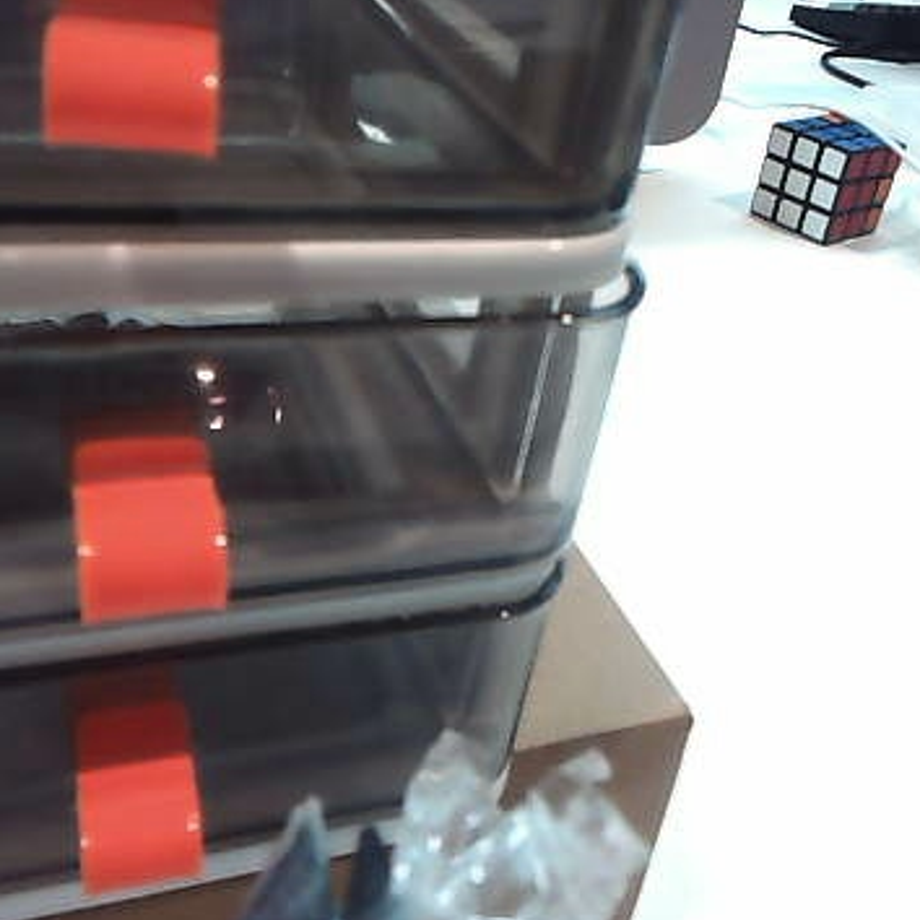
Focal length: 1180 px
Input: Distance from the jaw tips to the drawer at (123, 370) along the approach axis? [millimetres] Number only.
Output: 62
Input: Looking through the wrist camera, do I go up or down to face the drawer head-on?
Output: up
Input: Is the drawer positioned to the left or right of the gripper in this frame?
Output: left
